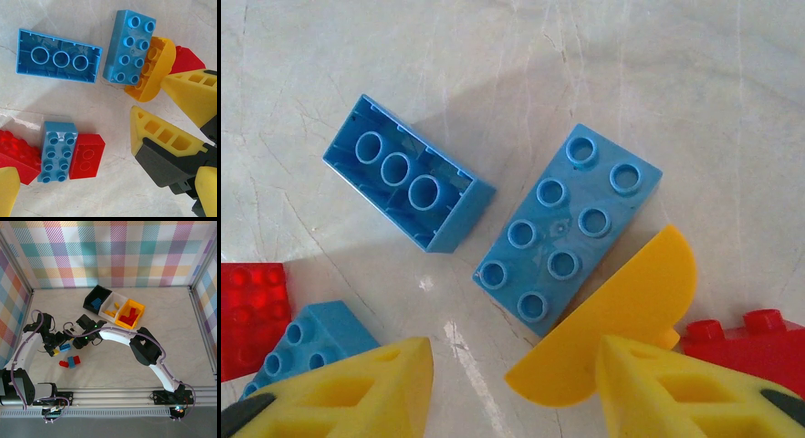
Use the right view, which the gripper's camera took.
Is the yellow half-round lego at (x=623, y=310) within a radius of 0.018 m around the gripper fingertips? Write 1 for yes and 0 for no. 0
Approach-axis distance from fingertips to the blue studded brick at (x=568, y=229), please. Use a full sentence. Ignoring sideways offset, the blue studded brick at (x=568, y=229) is ahead of the fingertips along the tool axis by 0.032 m.
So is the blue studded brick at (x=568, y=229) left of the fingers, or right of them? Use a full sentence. Relative to my fingers, the blue studded brick at (x=568, y=229) is on my right.
